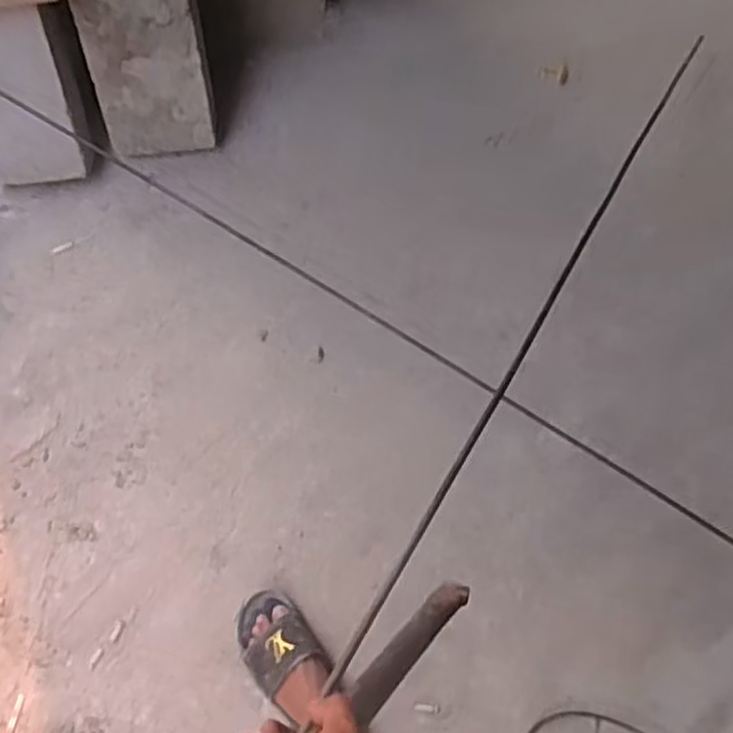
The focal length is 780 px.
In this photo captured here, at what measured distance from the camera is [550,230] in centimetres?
141.5

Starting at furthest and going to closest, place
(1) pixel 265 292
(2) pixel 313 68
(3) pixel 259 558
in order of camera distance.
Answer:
(2) pixel 313 68 > (1) pixel 265 292 > (3) pixel 259 558

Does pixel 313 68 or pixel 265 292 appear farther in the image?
pixel 313 68

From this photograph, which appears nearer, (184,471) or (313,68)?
(184,471)

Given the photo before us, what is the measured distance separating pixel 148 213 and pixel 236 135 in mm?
229

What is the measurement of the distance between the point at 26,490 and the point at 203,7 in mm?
915

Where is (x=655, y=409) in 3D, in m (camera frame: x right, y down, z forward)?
(0.478, 0.076, 1.387)

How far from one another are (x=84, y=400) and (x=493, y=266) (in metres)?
0.751

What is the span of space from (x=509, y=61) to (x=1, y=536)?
1.304 metres

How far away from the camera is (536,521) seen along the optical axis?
4.265ft

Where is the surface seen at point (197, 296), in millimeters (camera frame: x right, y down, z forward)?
(-312, -127, 1398)

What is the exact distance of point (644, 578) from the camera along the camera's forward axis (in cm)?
130.8

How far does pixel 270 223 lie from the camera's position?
4.707 feet

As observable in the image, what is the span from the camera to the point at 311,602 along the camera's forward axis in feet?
4.031

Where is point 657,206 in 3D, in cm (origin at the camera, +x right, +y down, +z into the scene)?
(48.9, -27.2, 142.6)

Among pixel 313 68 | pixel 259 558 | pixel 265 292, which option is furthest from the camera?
pixel 313 68

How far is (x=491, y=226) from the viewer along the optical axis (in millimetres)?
1446

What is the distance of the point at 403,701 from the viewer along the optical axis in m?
1.200

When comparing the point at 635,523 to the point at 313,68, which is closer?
the point at 635,523

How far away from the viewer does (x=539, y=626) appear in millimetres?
1248

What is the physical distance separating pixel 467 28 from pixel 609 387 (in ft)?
2.622

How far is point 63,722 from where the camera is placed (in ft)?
3.695

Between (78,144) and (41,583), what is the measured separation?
768 millimetres
